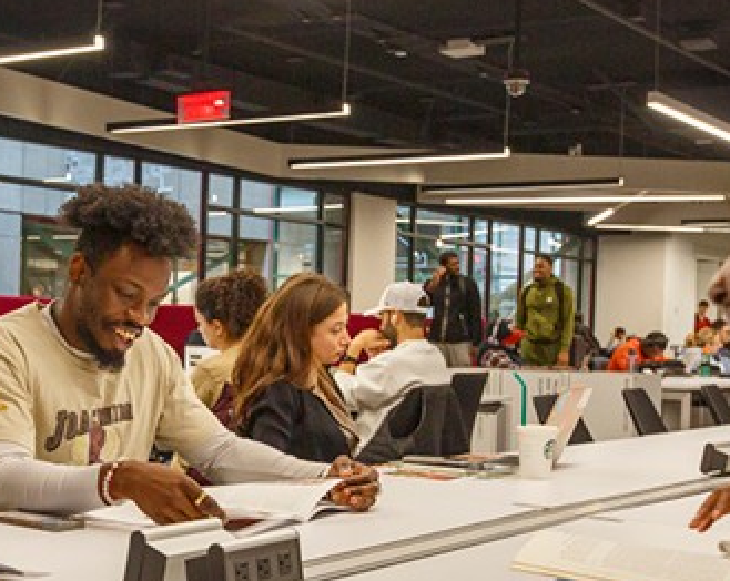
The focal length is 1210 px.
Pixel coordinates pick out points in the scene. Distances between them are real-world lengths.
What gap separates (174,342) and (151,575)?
21.1ft

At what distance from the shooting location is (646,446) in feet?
13.3

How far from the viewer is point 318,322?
3429mm

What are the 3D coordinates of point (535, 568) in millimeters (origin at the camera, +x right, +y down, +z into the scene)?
(248, 407, 1777)

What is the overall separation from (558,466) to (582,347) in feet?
38.6

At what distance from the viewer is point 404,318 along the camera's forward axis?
18.2ft

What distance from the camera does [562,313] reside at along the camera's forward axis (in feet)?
37.3

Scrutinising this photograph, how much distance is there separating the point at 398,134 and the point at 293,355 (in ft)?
43.0

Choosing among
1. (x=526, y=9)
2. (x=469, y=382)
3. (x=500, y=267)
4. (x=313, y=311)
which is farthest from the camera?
(x=500, y=267)

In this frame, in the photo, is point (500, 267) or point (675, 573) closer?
point (675, 573)

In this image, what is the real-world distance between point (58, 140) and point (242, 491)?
10771mm

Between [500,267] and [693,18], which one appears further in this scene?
[500,267]

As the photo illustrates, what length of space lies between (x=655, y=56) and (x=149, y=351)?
32.3 feet

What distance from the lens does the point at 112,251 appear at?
2539 millimetres

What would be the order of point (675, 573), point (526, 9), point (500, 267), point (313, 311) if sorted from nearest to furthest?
1. point (675, 573)
2. point (313, 311)
3. point (526, 9)
4. point (500, 267)

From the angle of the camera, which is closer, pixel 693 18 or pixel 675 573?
pixel 675 573

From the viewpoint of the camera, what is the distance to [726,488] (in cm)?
244

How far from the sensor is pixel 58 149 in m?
12.7

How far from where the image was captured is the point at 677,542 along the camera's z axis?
86.1 inches

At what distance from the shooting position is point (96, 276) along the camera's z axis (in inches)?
101

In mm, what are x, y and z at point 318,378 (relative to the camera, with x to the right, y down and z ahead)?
(-143, 266, 3657)

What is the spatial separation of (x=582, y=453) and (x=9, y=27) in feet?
30.1

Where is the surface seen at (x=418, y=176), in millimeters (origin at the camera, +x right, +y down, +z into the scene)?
(723, -1580, 16915)
